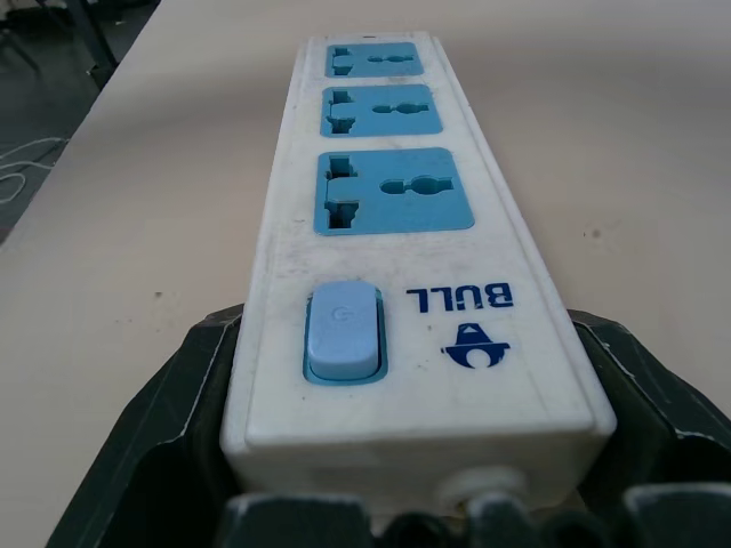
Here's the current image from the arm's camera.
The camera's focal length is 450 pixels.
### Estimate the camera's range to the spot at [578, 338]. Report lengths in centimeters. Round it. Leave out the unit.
7

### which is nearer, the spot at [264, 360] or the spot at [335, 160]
spot at [264, 360]

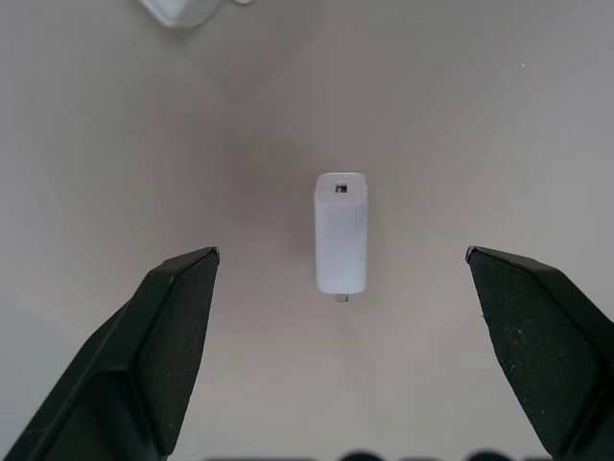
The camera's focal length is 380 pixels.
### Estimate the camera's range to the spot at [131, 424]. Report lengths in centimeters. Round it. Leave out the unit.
6

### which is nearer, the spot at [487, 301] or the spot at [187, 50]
spot at [487, 301]

